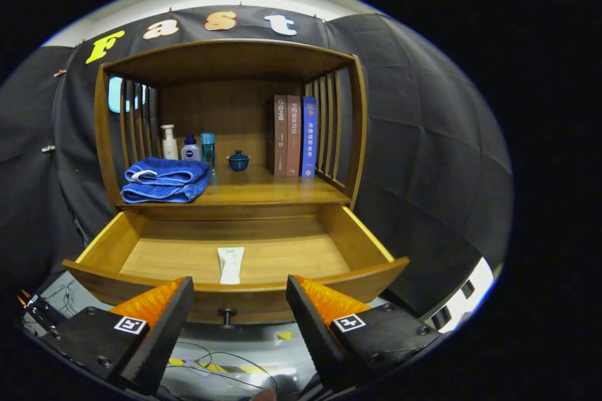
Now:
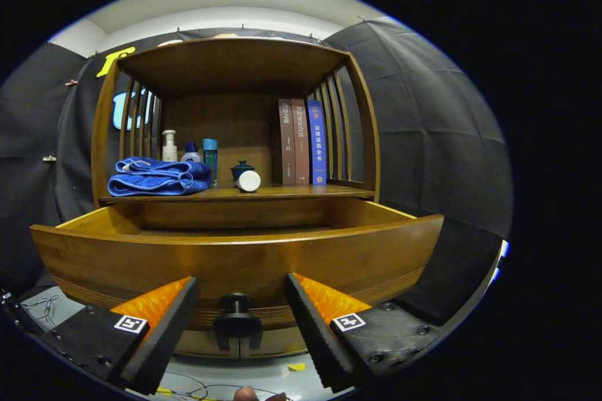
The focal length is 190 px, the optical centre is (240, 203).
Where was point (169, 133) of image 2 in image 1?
[168, 127]
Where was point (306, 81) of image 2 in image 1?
[306, 74]
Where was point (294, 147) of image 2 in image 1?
[286, 143]
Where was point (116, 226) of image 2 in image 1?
[132, 225]
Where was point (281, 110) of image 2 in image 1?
[276, 107]
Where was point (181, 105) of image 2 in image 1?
[177, 94]
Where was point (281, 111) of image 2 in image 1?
[277, 108]
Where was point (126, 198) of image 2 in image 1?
[139, 205]
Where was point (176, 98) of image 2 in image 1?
[171, 86]
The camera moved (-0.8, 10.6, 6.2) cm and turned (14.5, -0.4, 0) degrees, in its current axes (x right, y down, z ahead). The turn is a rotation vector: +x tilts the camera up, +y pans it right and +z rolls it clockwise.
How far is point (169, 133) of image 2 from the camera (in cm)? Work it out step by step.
Same point in image 1: (168, 127)
Lens distortion: too large to triangulate
Estimated depth ≈ 47.8 cm
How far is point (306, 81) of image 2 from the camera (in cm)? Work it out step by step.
Same point in image 1: (306, 74)
Lens distortion: too large to triangulate
Estimated depth ≈ 44.6 cm
